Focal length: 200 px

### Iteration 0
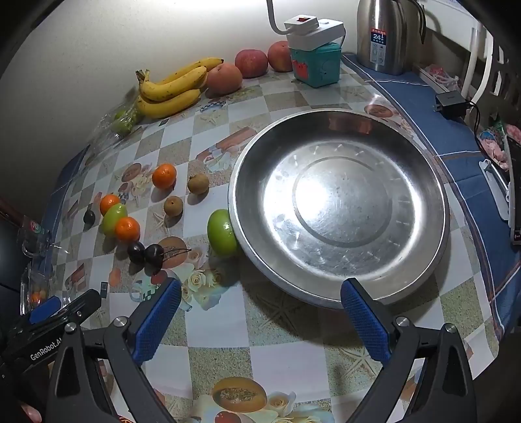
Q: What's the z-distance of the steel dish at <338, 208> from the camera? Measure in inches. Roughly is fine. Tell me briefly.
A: It's about 8 inches away.
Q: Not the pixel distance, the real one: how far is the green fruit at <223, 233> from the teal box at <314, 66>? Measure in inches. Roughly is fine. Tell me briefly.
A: approx 12 inches

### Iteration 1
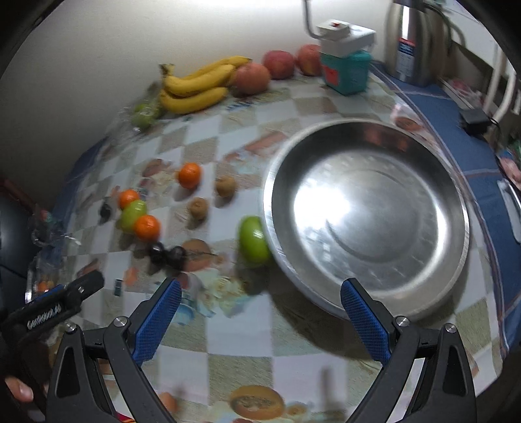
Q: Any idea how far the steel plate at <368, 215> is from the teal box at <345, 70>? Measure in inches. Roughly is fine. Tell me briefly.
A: 10 inches
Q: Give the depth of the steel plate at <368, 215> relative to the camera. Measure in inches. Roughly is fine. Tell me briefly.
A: The steel plate at <368, 215> sits about 7 inches away.

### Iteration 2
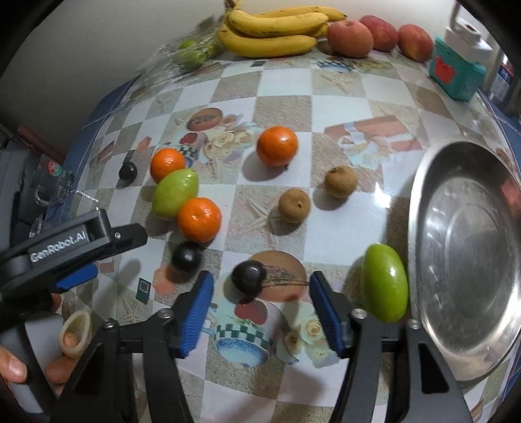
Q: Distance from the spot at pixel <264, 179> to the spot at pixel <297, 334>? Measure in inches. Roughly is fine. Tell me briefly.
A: The distance is about 5 inches.

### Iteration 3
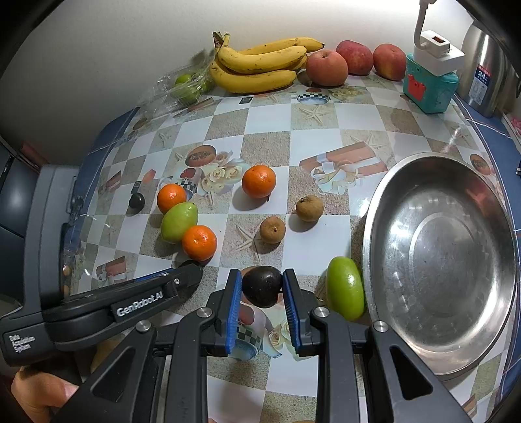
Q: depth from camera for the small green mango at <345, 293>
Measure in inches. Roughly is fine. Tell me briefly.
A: About 5 inches.
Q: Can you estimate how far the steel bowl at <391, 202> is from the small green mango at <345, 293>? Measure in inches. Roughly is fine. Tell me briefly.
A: Just about 4 inches.
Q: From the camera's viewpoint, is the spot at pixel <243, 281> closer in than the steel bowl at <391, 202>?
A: Yes.
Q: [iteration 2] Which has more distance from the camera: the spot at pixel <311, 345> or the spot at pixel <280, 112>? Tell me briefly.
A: Farther: the spot at pixel <280, 112>
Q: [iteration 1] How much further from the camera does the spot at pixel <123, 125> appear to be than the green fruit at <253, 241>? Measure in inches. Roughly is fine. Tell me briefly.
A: Around 8 inches, I think.
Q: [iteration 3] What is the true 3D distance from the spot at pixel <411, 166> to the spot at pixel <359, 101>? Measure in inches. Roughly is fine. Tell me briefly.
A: About 6 inches.
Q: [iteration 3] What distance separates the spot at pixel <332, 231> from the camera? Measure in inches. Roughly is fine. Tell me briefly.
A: I'd estimate 7 inches.
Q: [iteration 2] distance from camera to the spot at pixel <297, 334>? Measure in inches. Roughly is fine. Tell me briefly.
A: I'd estimate 5 inches.
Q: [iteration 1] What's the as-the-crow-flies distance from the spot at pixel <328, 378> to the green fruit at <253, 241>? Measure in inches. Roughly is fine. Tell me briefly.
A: ~6 inches
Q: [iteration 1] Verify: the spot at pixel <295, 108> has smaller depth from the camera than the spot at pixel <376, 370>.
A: No.
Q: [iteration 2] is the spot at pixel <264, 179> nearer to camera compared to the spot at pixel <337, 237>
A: No.
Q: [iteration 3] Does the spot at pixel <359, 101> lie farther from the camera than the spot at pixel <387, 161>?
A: Yes.
